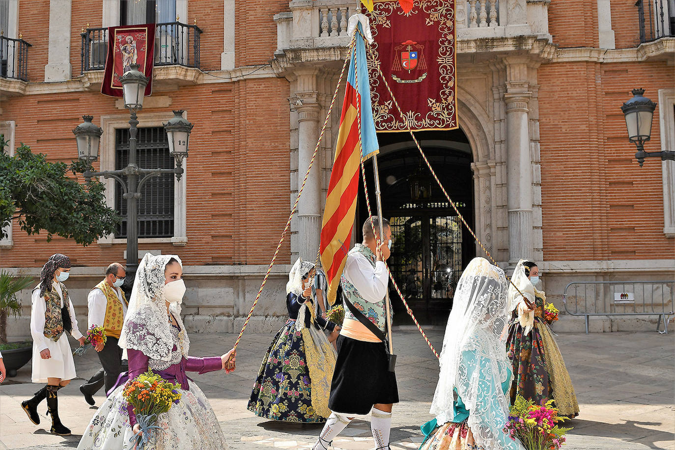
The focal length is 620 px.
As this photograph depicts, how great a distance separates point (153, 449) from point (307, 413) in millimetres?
2782

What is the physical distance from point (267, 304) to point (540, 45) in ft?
26.0

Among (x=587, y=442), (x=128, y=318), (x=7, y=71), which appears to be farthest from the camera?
(x=7, y=71)

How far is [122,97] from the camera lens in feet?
48.1

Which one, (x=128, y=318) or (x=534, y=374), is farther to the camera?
(x=534, y=374)

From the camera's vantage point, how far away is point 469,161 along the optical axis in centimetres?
1664

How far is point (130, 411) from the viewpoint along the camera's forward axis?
3.82 metres

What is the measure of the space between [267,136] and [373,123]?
28.0ft

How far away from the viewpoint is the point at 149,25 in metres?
14.4

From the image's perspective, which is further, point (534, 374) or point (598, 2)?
point (598, 2)

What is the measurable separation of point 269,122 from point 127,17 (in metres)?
4.97

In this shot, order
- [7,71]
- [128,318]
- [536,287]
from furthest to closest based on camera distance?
[7,71] → [536,287] → [128,318]

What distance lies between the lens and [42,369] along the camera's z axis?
254 inches

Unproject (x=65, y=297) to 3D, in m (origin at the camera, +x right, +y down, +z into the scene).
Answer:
(-3.12, 0.84, 7.07)

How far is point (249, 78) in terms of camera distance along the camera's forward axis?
46.7 ft

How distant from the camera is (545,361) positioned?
255 inches

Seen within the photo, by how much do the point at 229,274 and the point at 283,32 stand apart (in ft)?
18.4

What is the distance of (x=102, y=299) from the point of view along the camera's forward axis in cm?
703

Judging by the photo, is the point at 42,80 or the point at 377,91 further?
the point at 42,80

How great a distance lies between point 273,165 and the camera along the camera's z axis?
14.0 m

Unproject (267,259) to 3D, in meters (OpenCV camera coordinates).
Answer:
(-1.59, 0.77, 13.84)

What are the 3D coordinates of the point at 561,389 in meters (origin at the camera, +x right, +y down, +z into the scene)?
(2.33, 1.71, 6.41)

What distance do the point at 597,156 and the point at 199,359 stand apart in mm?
11061
